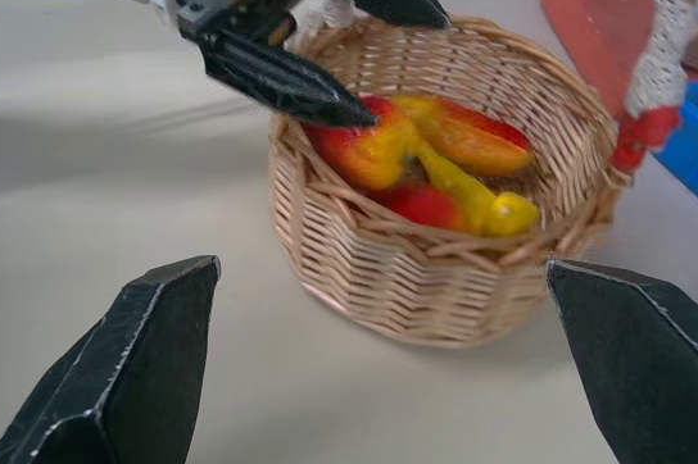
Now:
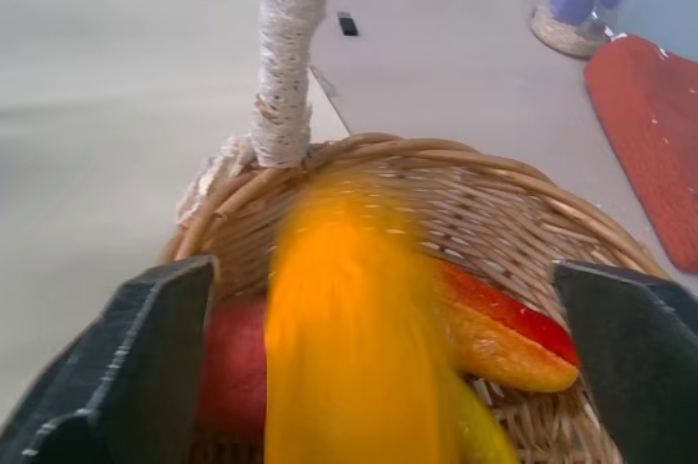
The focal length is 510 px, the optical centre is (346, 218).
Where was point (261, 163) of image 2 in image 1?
[329, 25]
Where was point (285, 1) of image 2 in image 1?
out of view
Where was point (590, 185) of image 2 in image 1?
hidden
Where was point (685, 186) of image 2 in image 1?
[612, 59]
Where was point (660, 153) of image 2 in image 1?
[594, 40]
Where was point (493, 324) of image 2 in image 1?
[474, 130]
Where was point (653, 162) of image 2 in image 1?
[590, 47]
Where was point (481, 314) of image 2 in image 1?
[466, 124]
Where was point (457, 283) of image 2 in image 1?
[450, 109]
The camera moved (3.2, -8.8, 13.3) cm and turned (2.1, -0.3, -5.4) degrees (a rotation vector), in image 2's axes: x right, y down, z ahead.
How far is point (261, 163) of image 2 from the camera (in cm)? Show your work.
Same point in image 1: (329, 25)
Lens distortion: small
With the camera's turn undone = (329, 25) rotated by (-2.1, 0.3, 5.4) degrees = (349, 45)
Parallax in y = 45 - 163 = -118 px
Pixels from centre = 45 - 218 = -173 px
Depth = (focal length * move down - pixels from centre * move ahead) / parallax = (510 * (-8.8) - (-173) * 13.3) / (-118) = (-4488 - (-2300.9)) / (-118) = -2187.1 / (-118) = 18.5 cm
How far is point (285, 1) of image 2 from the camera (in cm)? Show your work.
Same point in image 1: out of view, so can't triangulate
Depth ≈ 13.2 cm
